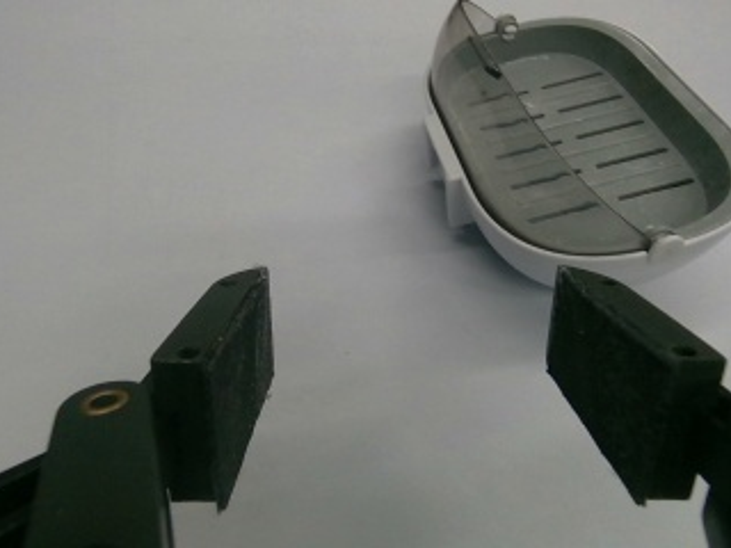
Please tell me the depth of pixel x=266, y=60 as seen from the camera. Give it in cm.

Around 26.1 cm.

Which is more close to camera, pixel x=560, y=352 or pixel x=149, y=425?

Pixel x=149, y=425.

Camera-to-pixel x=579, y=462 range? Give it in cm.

Around 14.7 cm.

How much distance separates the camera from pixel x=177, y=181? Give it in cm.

Around 20.1 cm.

